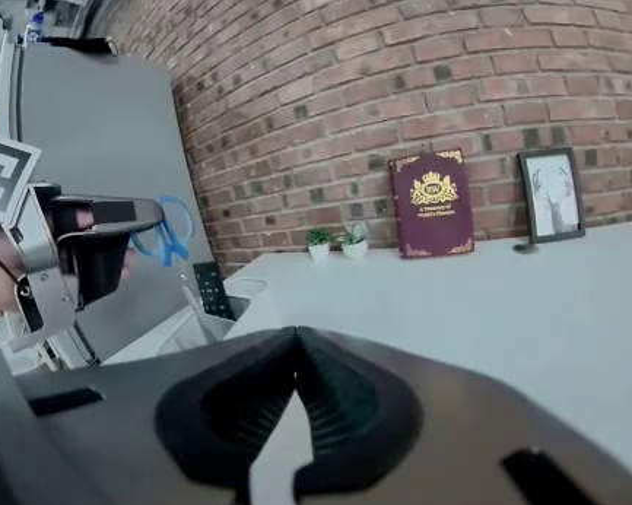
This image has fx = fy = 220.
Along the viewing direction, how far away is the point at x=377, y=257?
around 542 mm
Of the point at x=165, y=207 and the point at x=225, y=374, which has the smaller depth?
the point at x=225, y=374
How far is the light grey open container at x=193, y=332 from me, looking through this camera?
around 274 mm
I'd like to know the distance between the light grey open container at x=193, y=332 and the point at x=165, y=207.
around 498 mm
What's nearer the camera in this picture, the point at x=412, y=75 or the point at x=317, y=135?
the point at x=412, y=75
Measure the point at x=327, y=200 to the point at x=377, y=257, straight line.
around 204 mm
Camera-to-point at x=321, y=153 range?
around 549 mm
